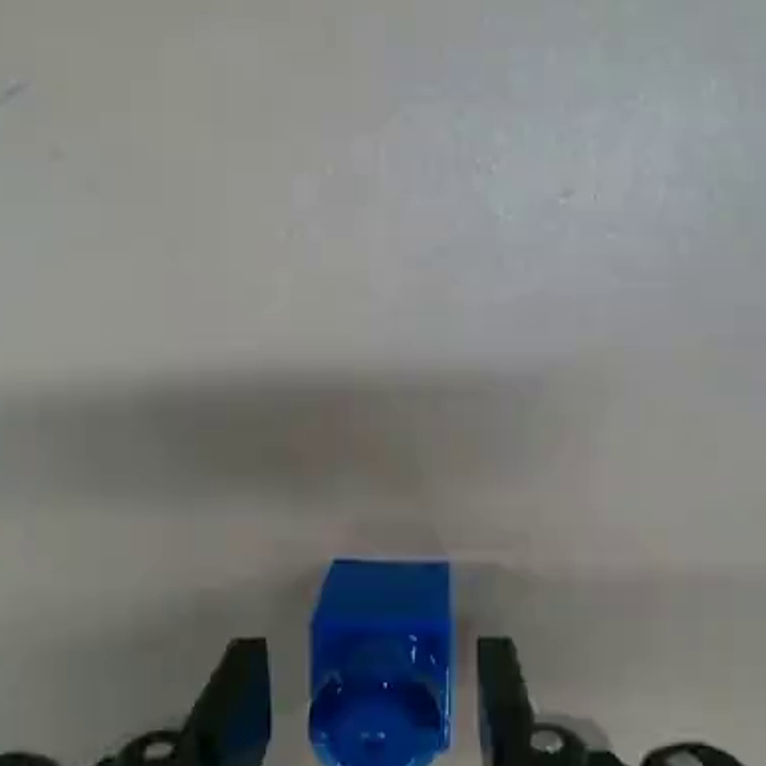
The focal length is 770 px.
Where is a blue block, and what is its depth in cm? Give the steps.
Location: (380, 671)
Edge pixels: (311, 671), (452, 674)
Size in the image = sqrt((452 - 311)**2 + (674 - 671)**2) = 141 px
True size ~ 2.9 cm
Distance from the camera = focal length * true size / size in the image = 770 * 2.9 / 141 = 15.8 cm
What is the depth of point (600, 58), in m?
0.180
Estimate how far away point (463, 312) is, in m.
0.188
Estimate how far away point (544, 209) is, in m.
0.184
